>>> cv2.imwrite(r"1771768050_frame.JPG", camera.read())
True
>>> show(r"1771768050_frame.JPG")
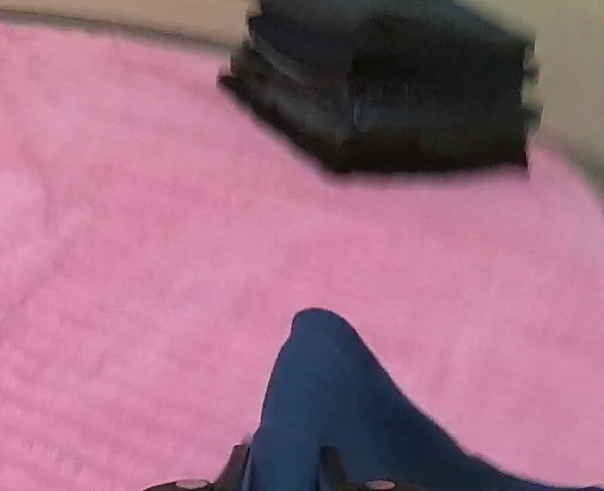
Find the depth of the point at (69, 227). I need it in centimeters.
38.5 cm.
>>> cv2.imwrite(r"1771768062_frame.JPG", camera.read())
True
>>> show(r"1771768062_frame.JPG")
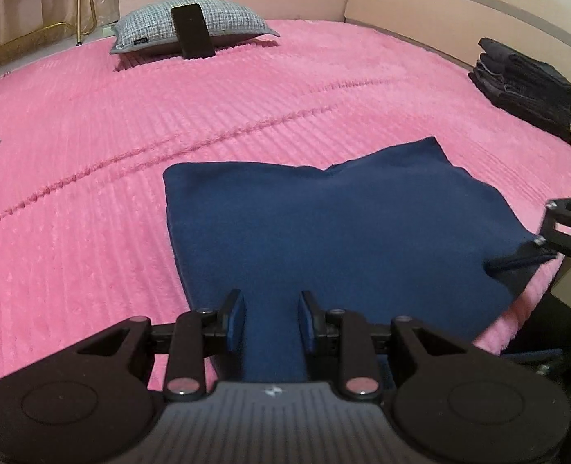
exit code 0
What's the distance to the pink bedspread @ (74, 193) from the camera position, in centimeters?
26.4 cm.
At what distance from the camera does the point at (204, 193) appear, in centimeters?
22.3 cm.
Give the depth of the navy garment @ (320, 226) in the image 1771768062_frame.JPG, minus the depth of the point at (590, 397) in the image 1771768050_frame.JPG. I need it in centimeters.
-13.9 cm.
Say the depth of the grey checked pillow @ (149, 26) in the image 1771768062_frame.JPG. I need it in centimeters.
55.6 cm.
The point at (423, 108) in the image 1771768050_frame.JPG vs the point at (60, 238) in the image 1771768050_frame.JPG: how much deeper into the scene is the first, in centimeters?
23.6 cm.
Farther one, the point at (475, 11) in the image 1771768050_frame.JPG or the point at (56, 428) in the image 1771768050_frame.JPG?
The point at (475, 11) in the image 1771768050_frame.JPG.
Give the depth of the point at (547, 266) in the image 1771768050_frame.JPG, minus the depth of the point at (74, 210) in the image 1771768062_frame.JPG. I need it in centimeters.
24.3 cm.
